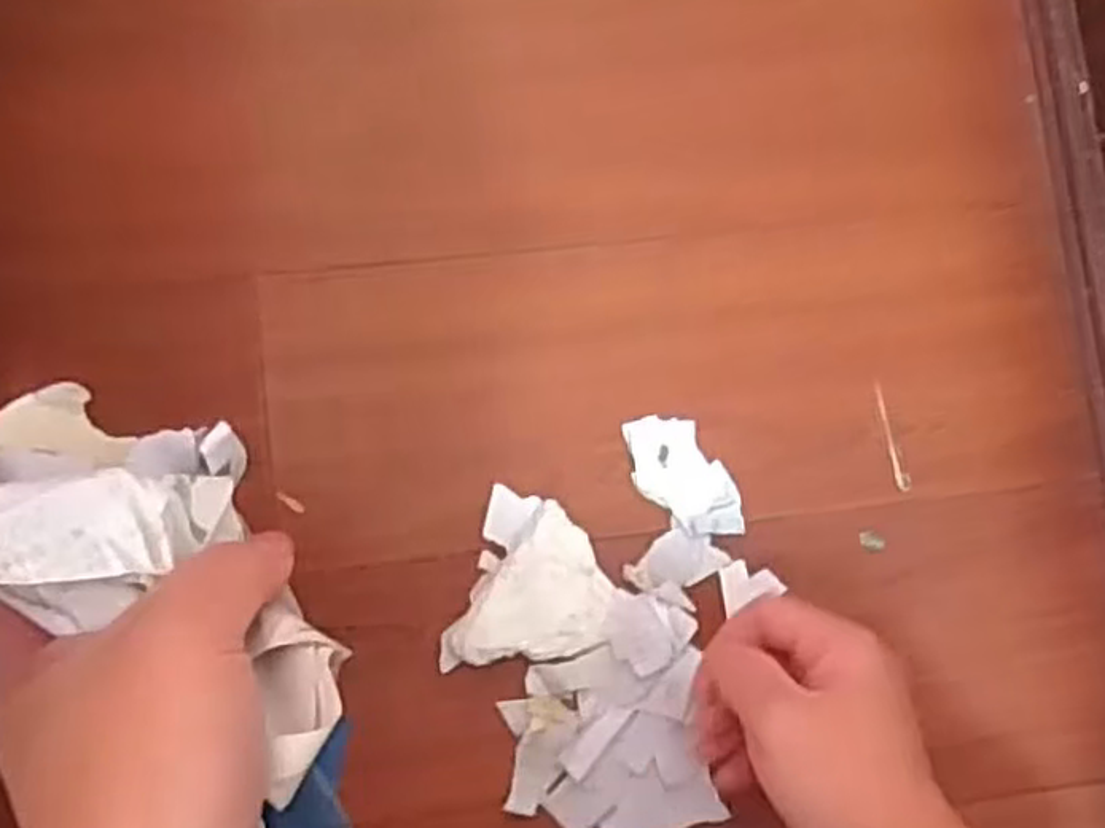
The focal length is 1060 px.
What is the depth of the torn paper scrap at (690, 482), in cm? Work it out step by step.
Edge pixels: (641, 417), (723, 535)
Actual size: about 6.3 cm
Size in pixels = sqrt((723 - 641)^2 + (535 - 417)^2) = 144 px
Distance = focal length * actual size / size in pixels = 1060 * 6.3 / 144 = 46.4 cm
